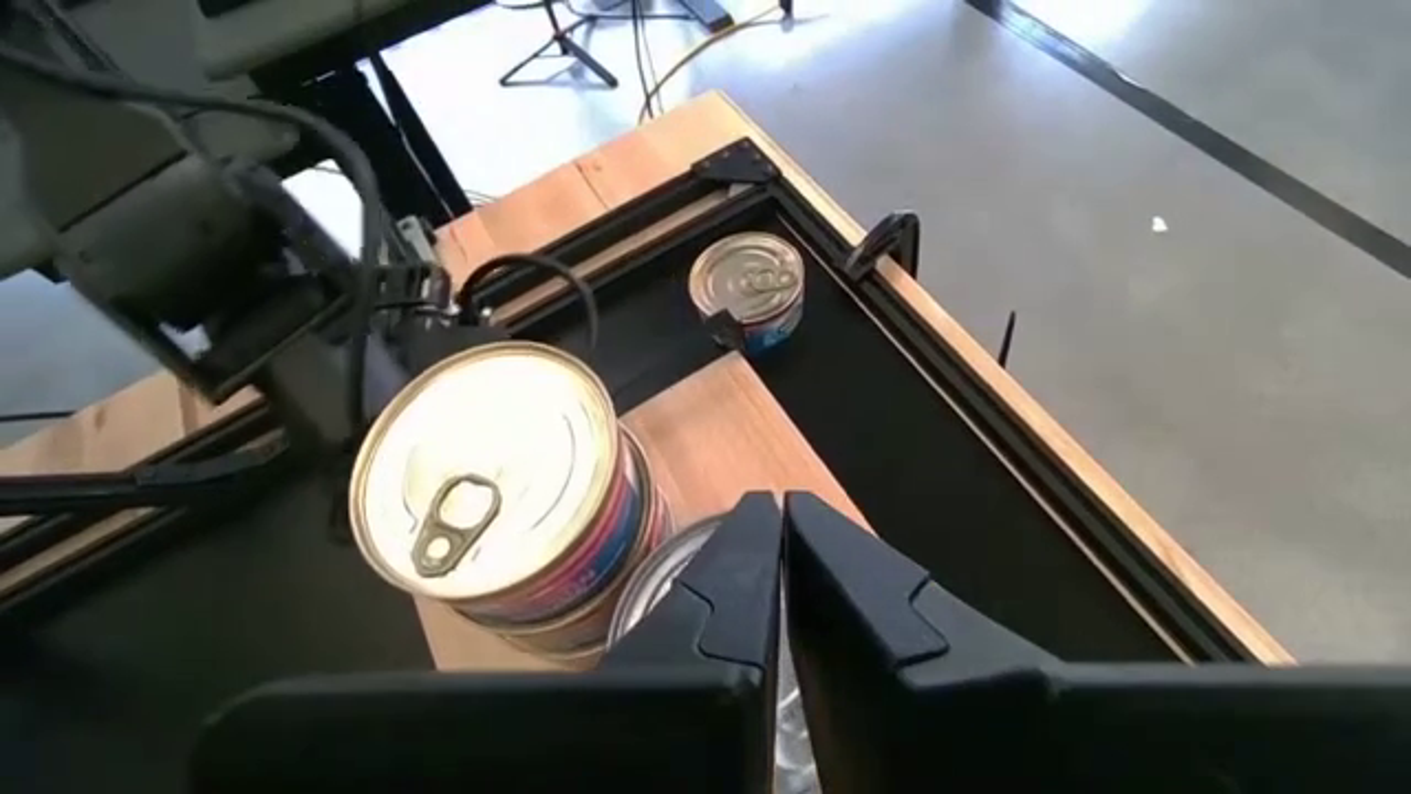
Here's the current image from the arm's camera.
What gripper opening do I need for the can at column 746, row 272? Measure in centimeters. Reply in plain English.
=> Looks like 9.1 centimetres.
